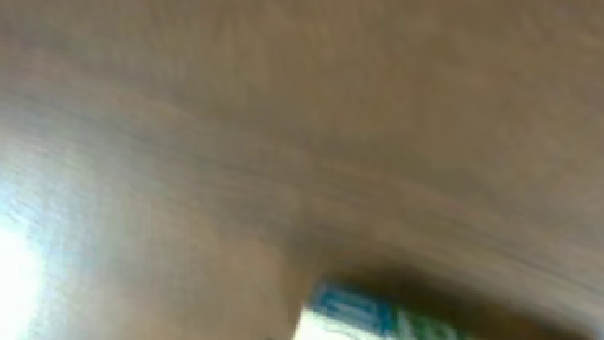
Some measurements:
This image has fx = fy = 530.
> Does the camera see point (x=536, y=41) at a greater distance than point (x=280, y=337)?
no
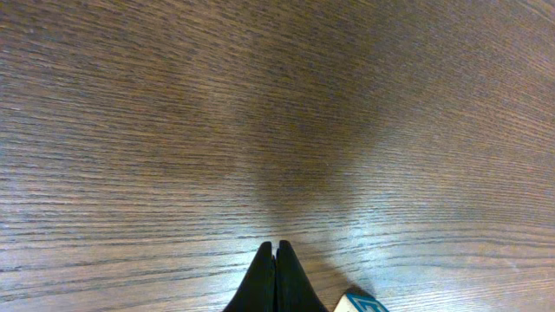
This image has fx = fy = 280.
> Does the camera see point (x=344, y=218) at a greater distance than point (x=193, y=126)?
yes
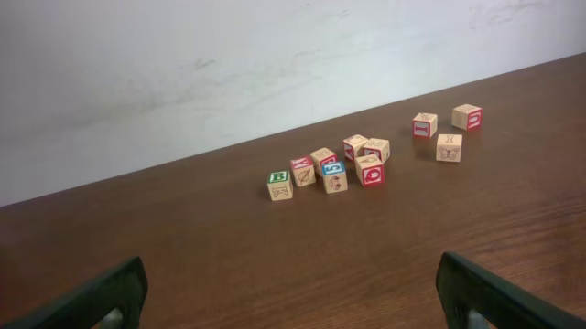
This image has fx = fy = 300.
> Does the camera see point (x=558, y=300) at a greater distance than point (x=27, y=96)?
no
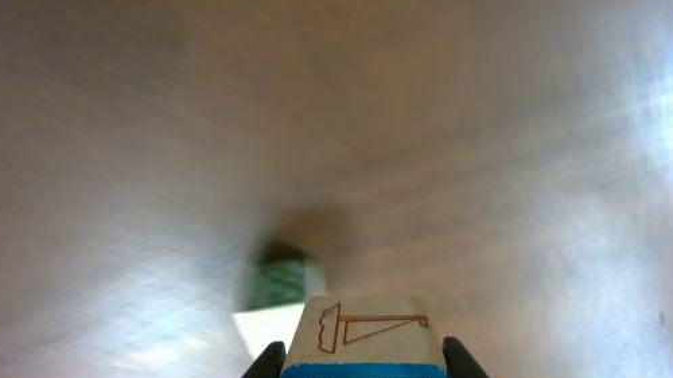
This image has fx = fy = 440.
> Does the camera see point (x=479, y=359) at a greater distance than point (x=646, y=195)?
yes
